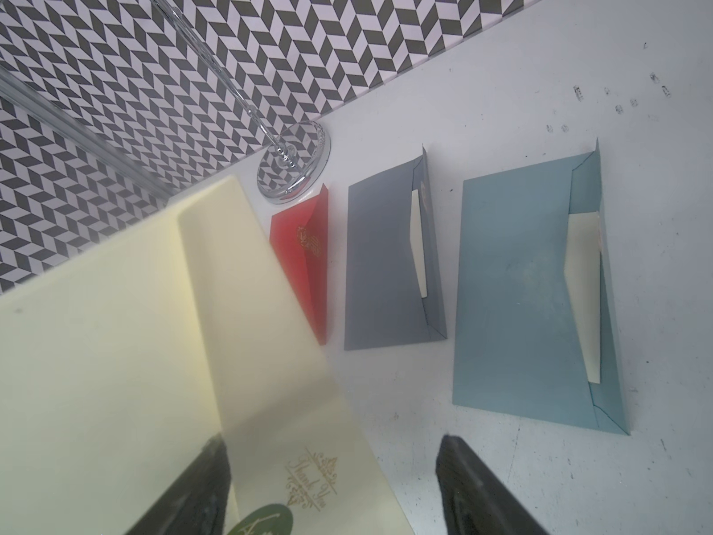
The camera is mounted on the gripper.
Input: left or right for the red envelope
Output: Left
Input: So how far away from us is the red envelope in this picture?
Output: 412 mm
